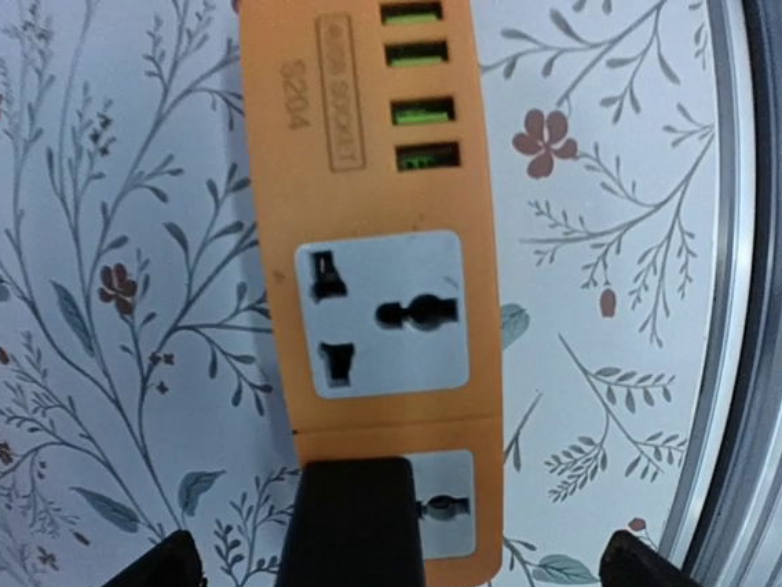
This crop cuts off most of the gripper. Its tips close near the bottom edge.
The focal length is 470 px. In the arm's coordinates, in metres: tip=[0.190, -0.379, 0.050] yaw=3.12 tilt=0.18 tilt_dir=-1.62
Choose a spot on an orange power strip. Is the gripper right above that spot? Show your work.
Orange power strip: at (365, 104)
Where the gripper would land: (400, 456)
Gap right in the picture: about -0.007 m
Gap up in the picture: about 0.095 m
Picture right, in the arm's axes = (cos(yaw), sin(yaw)) = (cos(3.12), sin(3.12)) = (-1.000, 0.022)
Picture up, in the arm's axes = (-sin(yaw), cos(yaw)) = (-0.022, -1.000)
Move = gap right * picture right + gap up * picture up = -0.007 * (-1.000, 0.022) + 0.095 * (-0.022, -1.000) = (0.005, -0.095) m
Target = tip + move = (0.190, -0.379) + (0.005, -0.095) = (0.195, -0.474) m
Length of the move = sqrt(0.005^2 + (-0.095)^2) = 0.095 m
Lined up (within 0.02 m)? 0.095 >= 0.02, so no
